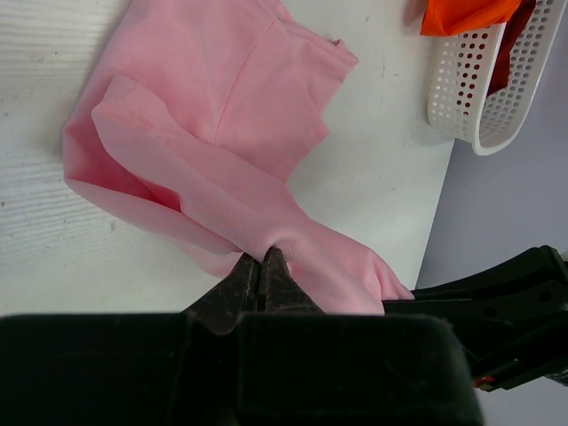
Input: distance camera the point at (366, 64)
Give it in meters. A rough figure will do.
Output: 0.39
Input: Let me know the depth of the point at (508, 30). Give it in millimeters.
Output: 528
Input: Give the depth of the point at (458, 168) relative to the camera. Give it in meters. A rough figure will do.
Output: 0.71
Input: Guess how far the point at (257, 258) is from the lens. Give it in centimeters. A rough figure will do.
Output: 13
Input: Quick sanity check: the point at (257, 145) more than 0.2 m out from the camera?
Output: Yes.
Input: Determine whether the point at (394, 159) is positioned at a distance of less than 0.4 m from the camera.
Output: No.
